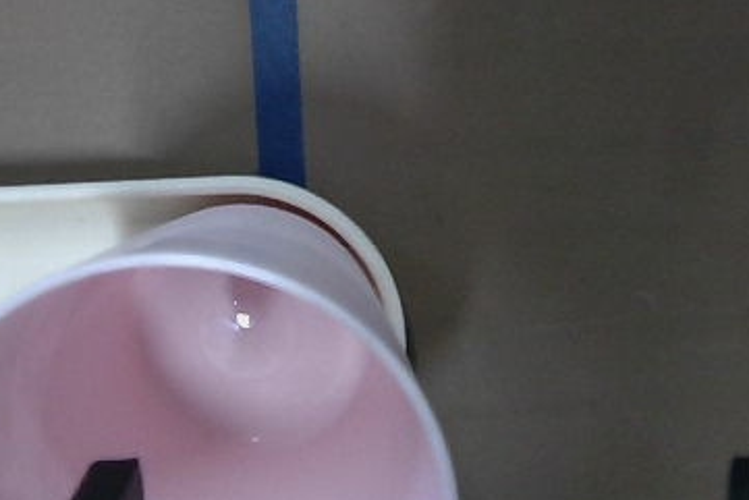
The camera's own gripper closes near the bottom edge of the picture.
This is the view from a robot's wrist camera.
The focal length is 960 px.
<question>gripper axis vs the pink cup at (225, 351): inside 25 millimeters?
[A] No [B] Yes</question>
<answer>[A] No</answer>
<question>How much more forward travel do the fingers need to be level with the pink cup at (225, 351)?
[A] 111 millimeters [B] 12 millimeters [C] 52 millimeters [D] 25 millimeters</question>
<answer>[C] 52 millimeters</answer>
